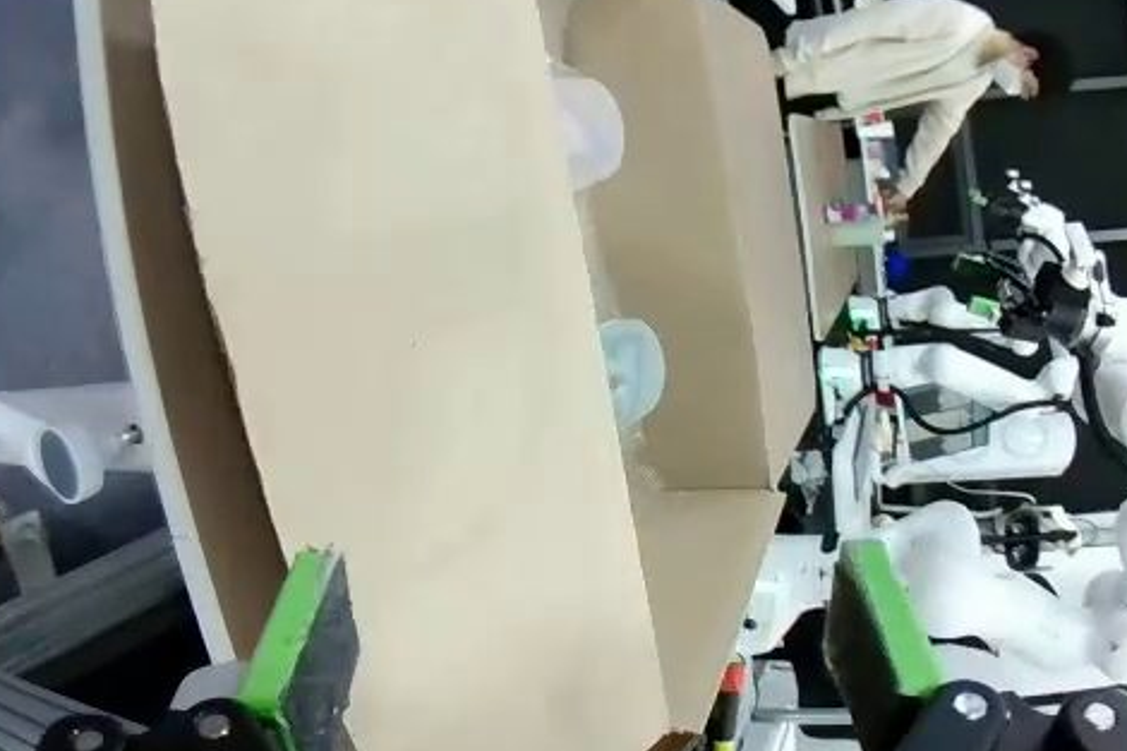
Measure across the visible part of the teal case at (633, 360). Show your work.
True size ≈ 6.0 cm
Edges: (627, 319), (644, 421)
Apparent size = √((644 − 627)² + (421 − 319)²) = 103 px
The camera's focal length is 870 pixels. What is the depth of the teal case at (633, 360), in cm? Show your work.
Depth = focal length × true size / apparent size = 870 × 6.0 / 103 = 50.7 cm
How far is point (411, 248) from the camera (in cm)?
24.3
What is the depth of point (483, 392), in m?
0.26
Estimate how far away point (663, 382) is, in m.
0.57
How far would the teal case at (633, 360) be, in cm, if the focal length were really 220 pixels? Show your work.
Depth = focal length × true size / apparent size = 220 × 6.0 / 103 = 12.8 cm
